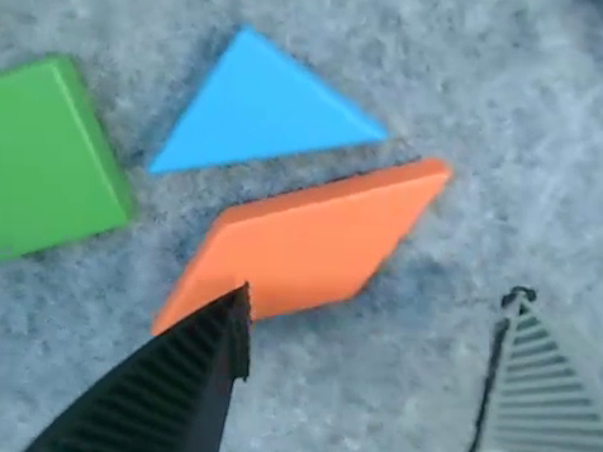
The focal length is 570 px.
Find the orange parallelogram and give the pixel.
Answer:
[309, 242]

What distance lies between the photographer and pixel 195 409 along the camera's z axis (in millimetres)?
92

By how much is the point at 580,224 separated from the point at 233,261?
0.263 feet

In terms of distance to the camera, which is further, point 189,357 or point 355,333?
point 355,333

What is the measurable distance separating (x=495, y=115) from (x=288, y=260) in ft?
0.18

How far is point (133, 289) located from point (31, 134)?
4.5 cm

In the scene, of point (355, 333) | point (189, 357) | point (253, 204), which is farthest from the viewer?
point (355, 333)

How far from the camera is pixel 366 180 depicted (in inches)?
4.86

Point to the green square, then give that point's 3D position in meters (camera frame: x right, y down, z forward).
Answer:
(12, 157), at (-0.057, -0.013, 0.111)

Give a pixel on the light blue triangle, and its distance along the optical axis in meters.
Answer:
[257,106], 0.110 meters

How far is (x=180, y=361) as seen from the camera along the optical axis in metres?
0.10

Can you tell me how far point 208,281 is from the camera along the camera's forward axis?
12.8 cm

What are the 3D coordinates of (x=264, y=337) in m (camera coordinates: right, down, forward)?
(-0.010, 0.029, 0.148)

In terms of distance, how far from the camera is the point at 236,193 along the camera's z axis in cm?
12.7

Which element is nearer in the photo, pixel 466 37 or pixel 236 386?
pixel 466 37

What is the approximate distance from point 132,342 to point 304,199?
61mm

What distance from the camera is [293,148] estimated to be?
0.373ft

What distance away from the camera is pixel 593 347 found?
0.500 feet

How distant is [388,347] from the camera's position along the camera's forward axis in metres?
0.15

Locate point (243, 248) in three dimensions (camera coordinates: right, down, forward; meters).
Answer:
(-0.013, 0.005, 0.125)
